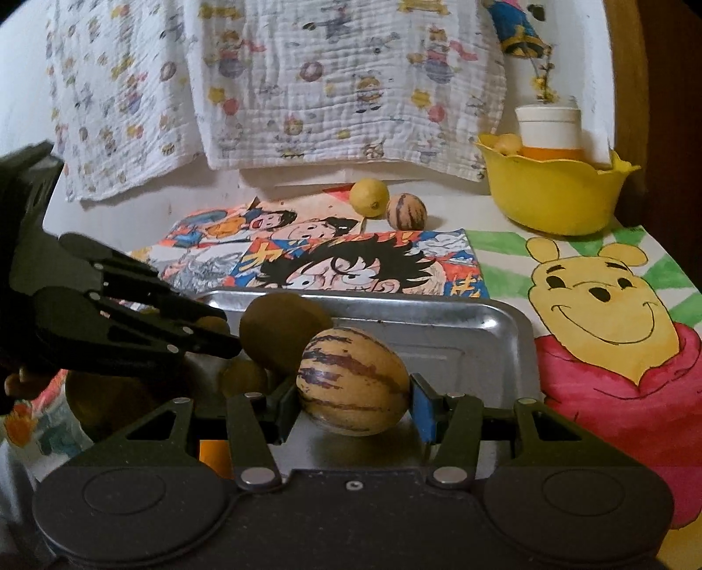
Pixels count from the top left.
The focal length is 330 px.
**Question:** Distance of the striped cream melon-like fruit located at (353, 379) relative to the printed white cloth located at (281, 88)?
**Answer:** Around 46.4 cm.

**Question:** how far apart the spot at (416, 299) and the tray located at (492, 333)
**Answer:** I'd say 6.0 cm.

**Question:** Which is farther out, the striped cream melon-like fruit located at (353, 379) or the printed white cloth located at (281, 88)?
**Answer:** The printed white cloth, I'd say.

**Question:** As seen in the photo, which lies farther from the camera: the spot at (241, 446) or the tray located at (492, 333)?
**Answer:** Probably the tray located at (492, 333).

